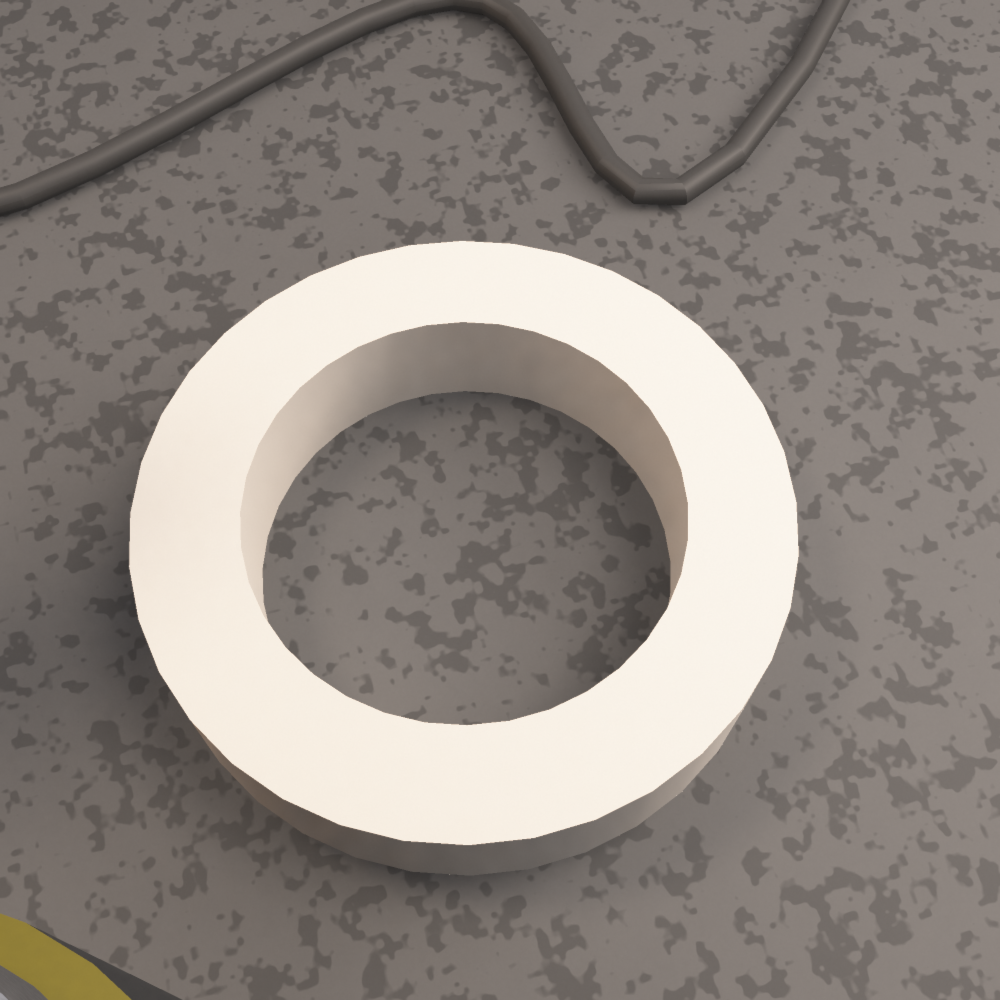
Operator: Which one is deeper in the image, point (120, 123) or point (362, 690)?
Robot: Point (120, 123)
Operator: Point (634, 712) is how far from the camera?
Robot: 20.2 centimetres
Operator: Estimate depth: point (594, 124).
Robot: 28.2 centimetres
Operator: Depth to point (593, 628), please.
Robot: 23.4 centimetres
